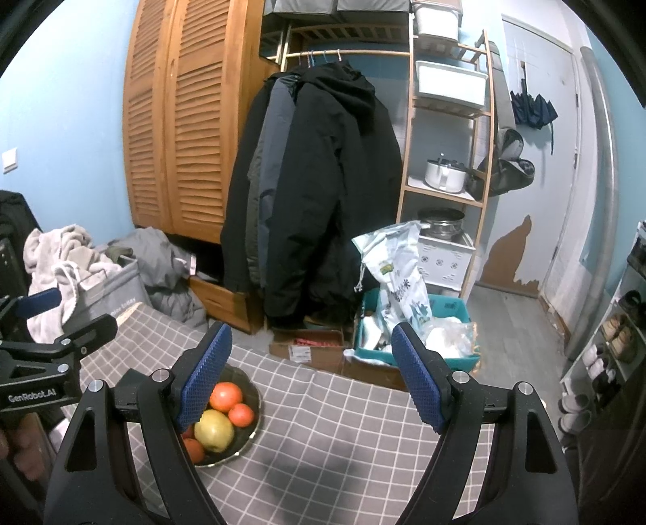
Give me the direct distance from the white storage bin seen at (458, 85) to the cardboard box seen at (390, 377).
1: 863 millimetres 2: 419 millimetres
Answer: 1
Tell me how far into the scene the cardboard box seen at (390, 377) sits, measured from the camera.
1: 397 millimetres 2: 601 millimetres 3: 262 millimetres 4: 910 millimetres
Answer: 2
